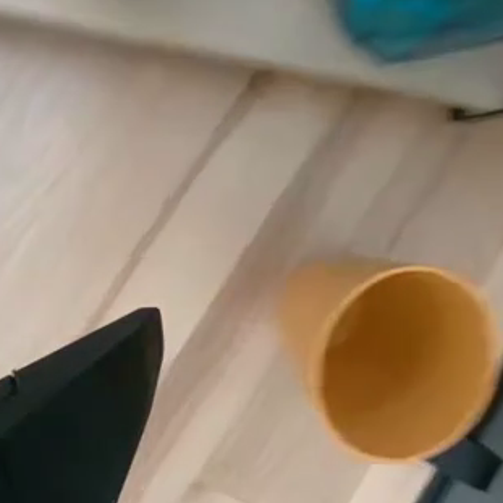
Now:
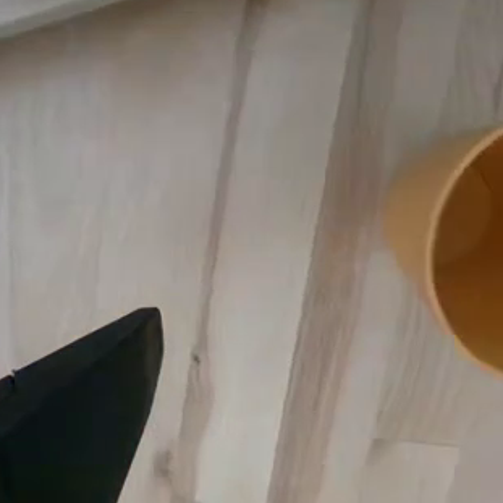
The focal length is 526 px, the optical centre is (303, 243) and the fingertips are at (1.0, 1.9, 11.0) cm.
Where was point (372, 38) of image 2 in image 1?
[325, 157]
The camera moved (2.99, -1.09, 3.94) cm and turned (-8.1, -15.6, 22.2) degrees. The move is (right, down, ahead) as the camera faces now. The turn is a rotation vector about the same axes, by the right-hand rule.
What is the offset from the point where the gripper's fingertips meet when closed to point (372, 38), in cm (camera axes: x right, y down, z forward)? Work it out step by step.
In image 1: (325, 157)
Lens distortion: small
Without the rotation = (325, 157) rotated by (8.1, 15.6, -22.2) degrees = (421, 44)
Disparity in x = 421 - 372 = 49 px
Pixels from centre = 421 - 303 = 118 px
Depth = (focal length · move right - pixels from centre · move ahead) / disparity = (526 · 2.99 - 118 · 3.94) / 49 = (1572.74 - 464.92) / 49 = 1107.82 / 49 = 22.6 cm
Right of the camera = (x - centre x) · depth / focal length = (372 - 303) · 22.6 / 526 = 3.0 cm
Down from the camera = (y - centre y) · depth / focal length = (38 - 243) · 22.6 / 526 = -8.8 cm
From the fingertips = (right, down, depth) - fingertips = (3.0, -8.8, 22.6) - (1.0, 1.9, 11.0) = (2.0, -10.7, 11.6) cm
Is that point where the fingertips would close? no
